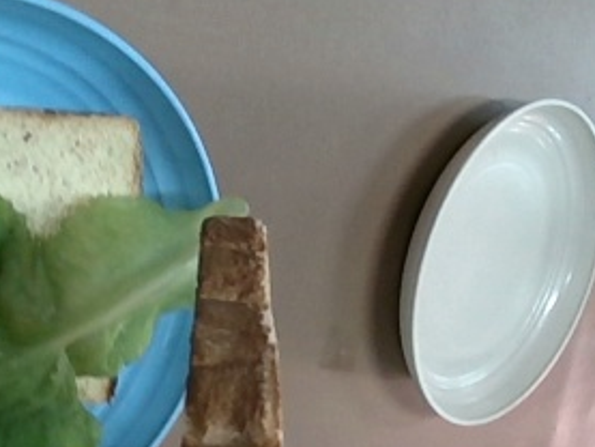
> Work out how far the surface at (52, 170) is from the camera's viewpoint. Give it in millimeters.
281 mm
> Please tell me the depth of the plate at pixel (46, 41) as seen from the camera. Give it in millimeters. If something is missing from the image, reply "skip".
274 mm
